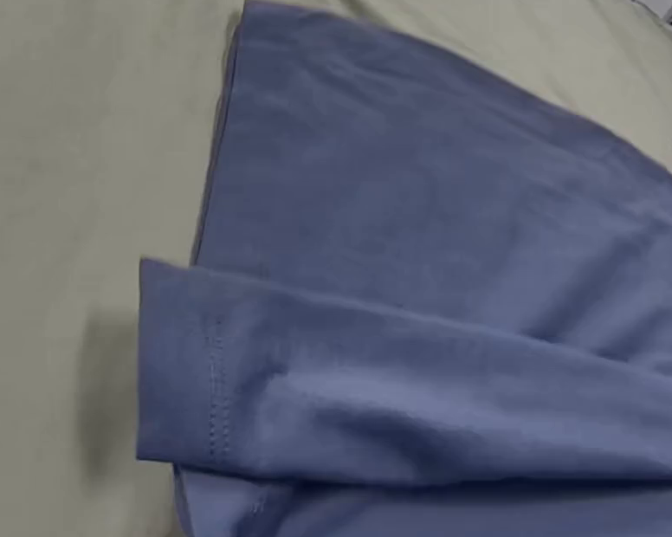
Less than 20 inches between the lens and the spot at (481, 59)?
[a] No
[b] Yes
b
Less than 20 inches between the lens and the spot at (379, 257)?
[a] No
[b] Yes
b
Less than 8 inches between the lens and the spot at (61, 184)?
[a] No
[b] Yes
b
